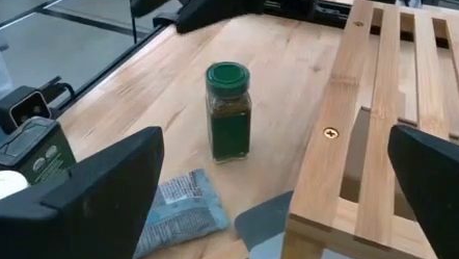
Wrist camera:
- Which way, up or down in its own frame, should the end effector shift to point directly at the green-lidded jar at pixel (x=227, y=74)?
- down
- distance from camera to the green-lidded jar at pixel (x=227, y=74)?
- 33.2 centimeters
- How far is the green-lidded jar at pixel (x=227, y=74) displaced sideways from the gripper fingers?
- 2.8 centimeters left
